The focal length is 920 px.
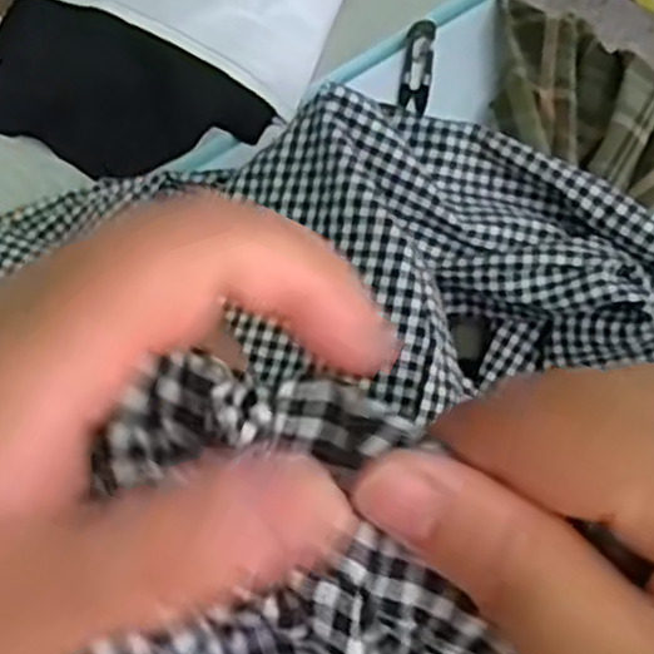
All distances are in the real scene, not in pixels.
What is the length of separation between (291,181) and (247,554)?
0.957 feet

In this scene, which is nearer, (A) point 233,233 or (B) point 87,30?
(A) point 233,233

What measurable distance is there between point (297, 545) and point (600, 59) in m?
0.620

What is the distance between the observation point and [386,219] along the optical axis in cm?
38.4

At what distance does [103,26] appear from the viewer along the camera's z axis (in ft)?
2.016

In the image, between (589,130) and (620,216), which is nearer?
(620,216)

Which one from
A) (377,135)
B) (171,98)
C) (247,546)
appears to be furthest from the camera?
(171,98)

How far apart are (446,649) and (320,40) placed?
55.8 cm

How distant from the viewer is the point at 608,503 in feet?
0.459

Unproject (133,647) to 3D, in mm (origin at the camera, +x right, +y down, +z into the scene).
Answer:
(-37, 61, 173)

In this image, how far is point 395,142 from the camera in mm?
429

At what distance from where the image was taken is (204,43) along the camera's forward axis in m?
0.616

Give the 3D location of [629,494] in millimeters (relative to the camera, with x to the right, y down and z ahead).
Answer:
(43, 24, 139)

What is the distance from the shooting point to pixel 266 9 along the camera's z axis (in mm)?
635

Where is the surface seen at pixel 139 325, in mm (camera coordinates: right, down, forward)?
(-32, 0, 152)

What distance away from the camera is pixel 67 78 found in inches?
24.08

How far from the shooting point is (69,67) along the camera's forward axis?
2.011 ft

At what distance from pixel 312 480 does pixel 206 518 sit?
0.056 feet

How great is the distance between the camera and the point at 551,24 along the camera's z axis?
70.2 cm

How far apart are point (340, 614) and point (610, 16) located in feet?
7.231

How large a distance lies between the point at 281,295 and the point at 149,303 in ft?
0.078

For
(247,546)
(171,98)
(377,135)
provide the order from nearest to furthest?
(247,546) → (377,135) → (171,98)

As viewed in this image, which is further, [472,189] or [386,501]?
[472,189]
